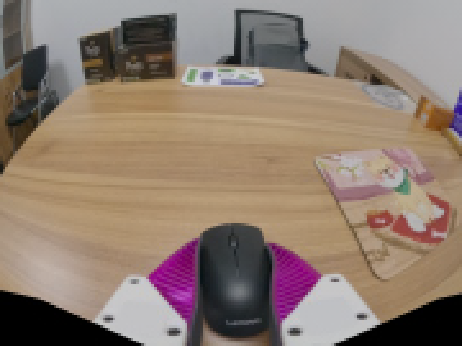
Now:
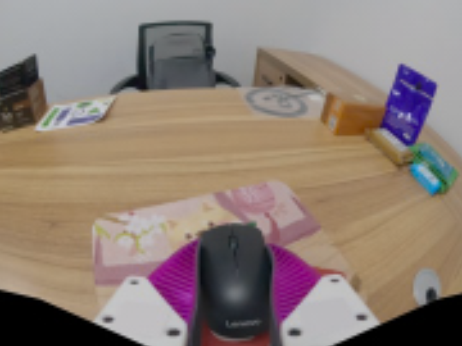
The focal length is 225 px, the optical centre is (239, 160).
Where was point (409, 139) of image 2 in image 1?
out of view
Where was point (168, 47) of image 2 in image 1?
[266, 34]
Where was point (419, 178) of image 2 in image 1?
out of view
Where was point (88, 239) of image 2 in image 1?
[311, 169]
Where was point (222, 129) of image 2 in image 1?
[360, 109]
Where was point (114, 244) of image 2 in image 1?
[336, 172]
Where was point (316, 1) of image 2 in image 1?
[388, 9]
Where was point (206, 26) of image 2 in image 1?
[299, 21]
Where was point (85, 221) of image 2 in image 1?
[302, 156]
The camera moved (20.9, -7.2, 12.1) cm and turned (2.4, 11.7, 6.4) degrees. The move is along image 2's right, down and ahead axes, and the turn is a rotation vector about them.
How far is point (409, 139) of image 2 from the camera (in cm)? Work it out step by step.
Match in image 1: out of view, so can't triangulate
Depth by eye ≈ 44.3 cm
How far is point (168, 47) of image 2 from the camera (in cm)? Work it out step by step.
Match in image 1: (266, 34)
Lens distortion: too large to triangulate
Depth by eye ≈ 100.3 cm
